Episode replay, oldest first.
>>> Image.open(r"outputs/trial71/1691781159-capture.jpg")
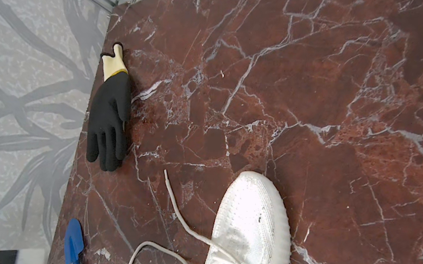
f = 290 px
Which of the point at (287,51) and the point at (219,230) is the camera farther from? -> point at (287,51)
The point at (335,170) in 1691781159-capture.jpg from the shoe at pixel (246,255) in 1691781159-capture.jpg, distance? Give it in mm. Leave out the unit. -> 120
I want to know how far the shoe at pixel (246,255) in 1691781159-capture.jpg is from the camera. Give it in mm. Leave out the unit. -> 278
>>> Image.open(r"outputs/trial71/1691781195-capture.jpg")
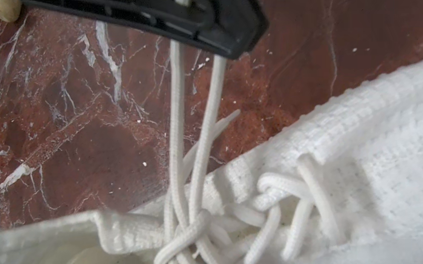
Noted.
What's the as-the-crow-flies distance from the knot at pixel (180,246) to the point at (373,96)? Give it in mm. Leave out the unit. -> 87
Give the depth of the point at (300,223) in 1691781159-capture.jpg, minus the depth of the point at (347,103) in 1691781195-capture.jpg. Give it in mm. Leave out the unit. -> 176
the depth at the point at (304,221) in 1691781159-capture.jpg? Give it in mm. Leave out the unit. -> 285
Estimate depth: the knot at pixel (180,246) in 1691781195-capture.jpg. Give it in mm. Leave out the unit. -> 89
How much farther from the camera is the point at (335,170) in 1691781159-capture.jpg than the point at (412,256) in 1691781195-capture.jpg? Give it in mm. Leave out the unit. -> 189
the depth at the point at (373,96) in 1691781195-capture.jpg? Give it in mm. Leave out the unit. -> 109
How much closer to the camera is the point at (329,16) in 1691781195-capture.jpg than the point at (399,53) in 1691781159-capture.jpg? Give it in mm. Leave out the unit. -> 103
